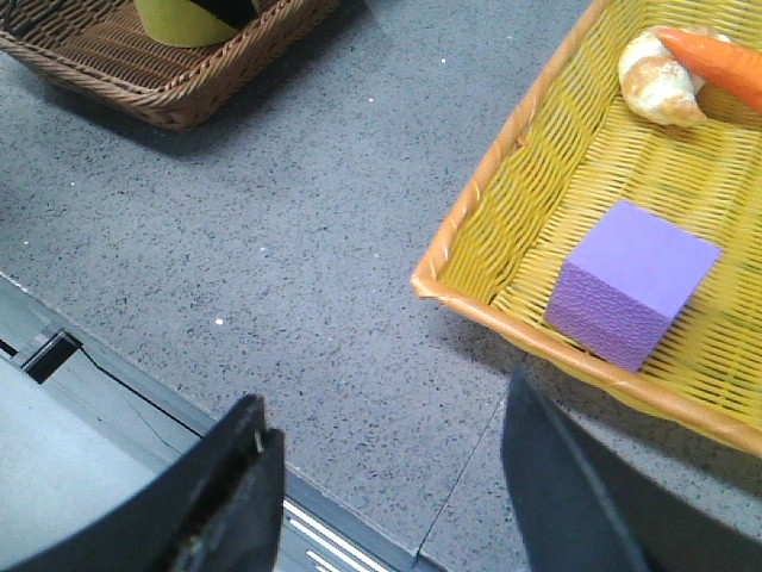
For someone behind the camera facing the same way, is the carrot on their right-hand side?
A: no B: yes
B
If the carrot were moved to the opposite side of the gripper, would it then be to the right of the gripper from the camera's view?
A: no B: yes
A
If one sentence says the yellow basket at (569, 154) is not left of centre and another says the yellow basket at (569, 154) is not right of centre, which sentence is correct, the first or the second?
A: the first B: the second
A
To centre the yellow basket at (569, 154) in the frame, would a right or left pan of the camera help?
A: right B: left
A
Should a rope on the purple block at (625, 283) be pulled rightwards to centre it in the frame?
A: no B: yes
A
Sideways bump of the purple block at (625, 283) with the gripper: trailing edge is left or right, camera view?
A: right B: left
B
